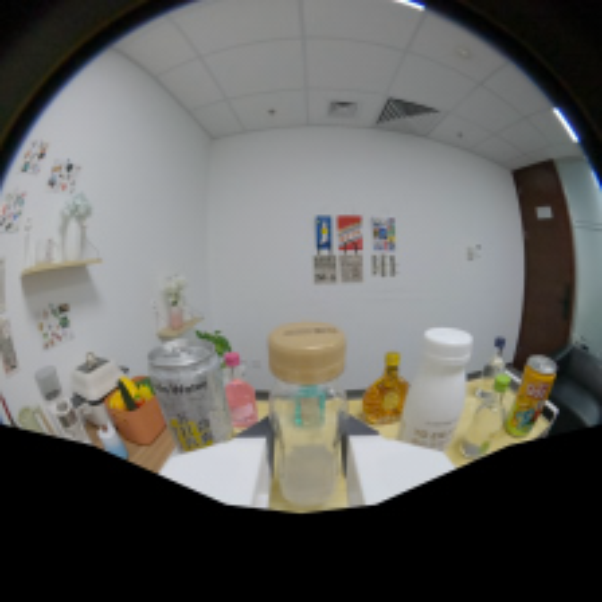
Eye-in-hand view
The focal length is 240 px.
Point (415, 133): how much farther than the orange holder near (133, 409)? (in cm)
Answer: 111.8cm
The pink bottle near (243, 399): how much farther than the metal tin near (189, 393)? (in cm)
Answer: 13.1cm
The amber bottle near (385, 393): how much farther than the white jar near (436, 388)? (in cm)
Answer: 11.7cm
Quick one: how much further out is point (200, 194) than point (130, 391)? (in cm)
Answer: 118.1cm
